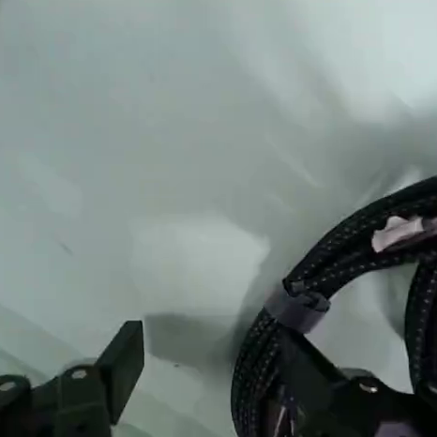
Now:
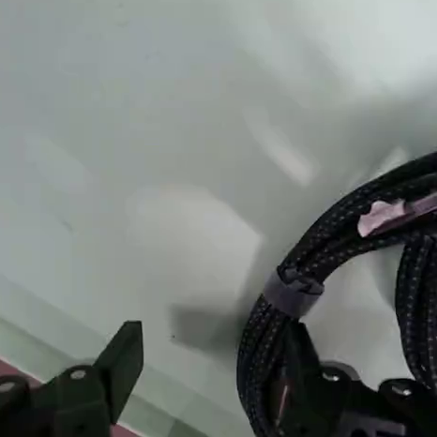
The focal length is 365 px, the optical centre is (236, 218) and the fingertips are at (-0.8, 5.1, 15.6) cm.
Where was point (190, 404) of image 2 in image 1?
[179, 425]
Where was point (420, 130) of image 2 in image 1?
[432, 152]
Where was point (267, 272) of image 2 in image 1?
[271, 286]
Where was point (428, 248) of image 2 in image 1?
out of view
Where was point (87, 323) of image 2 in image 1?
[74, 345]
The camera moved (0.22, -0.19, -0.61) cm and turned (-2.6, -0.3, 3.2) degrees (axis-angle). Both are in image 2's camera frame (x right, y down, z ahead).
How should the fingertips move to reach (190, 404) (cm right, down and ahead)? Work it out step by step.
Match in image 1: (179, 425)
Lens distortion: small
With the camera's turn undone = (179, 425) rotated by (2.6, 0.3, -3.2) degrees = (193, 406)
Disparity in x = 193 - 190 = 3 px, too small to triangulate
Depth by eye ≈ 18.6 cm
Right of the camera = (x - centre x) * depth / focal length = (190 - 236) * 18.6 / 365 = -2.3 cm
Down from the camera = (y - centre y) * depth / focal length = (404 - 218) * 18.6 / 365 = 9.5 cm
Offset = (right, down, depth) - fingertips = (-2.3, 9.5, 18.6) - (-0.8, 5.1, 15.6) = (-1.5, 4.4, 3.0) cm
Between the fingers? no
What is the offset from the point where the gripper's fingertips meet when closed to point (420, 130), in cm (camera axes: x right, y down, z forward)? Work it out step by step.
Match in image 1: (432, 152)
Lens distortion: small
With the camera's turn undone = (432, 152) rotated by (2.6, 0.3, -3.2) degrees = (432, 123)
Disparity in x = 432 - 420 = 12 px
Pixels from centre = 432 - 236 = 196 px
Depth = (focal length * move right - pixels from centre * move ahead) / disparity = (365 * 0.22 - 196 * (-0.61)) / 12 = (80.3 - (-119.56)) / 12 = 199.86 / 12 = 16.7 cm
Right of the camera = (x - centre x) * depth / focal length = (420 - 236) * 16.7 / 365 = 8.4 cm
Down from the camera = (y - centre y) * depth / focal length = (130 - 218) * 16.7 / 365 = -4.0 cm
Offset = (right, down, depth) - fingertips = (8.4, -4.0, 16.7) - (-0.8, 5.1, 15.6) = (9.2, -9.1, 1.1) cm
Between the fingers? no
